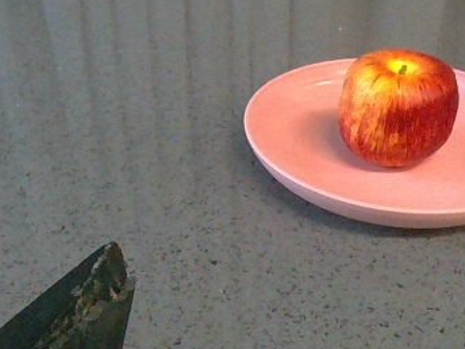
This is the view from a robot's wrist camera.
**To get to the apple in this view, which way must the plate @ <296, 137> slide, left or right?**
right

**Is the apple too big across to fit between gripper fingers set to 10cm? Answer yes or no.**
no

